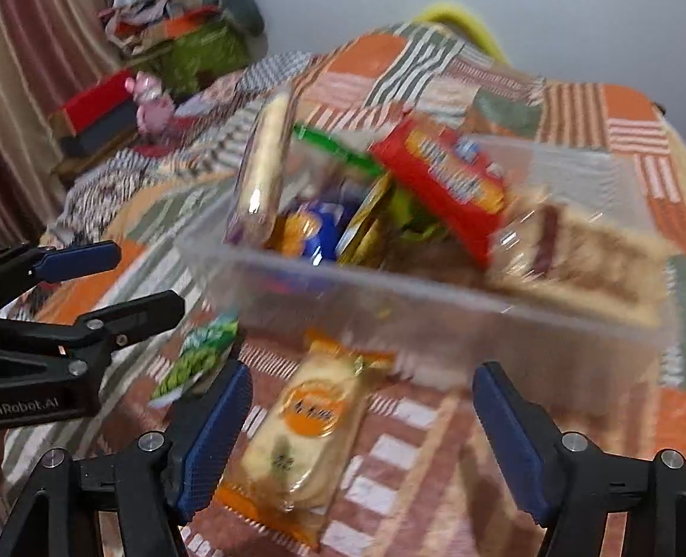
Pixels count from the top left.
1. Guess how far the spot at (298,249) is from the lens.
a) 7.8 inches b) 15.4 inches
a
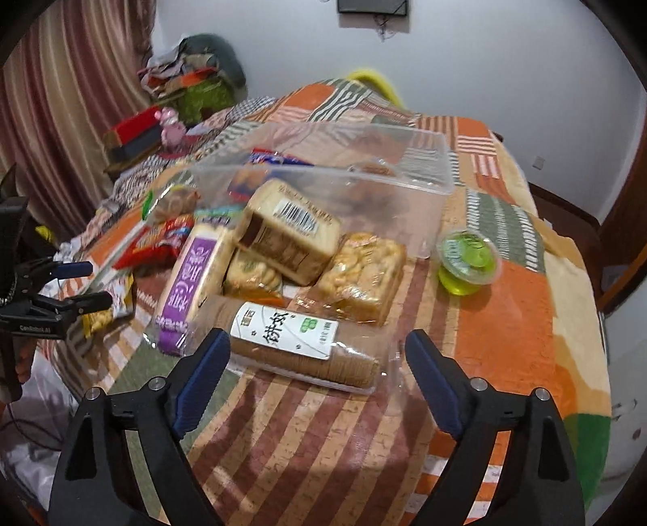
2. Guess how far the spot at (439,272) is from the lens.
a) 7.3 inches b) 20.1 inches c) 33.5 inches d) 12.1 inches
a
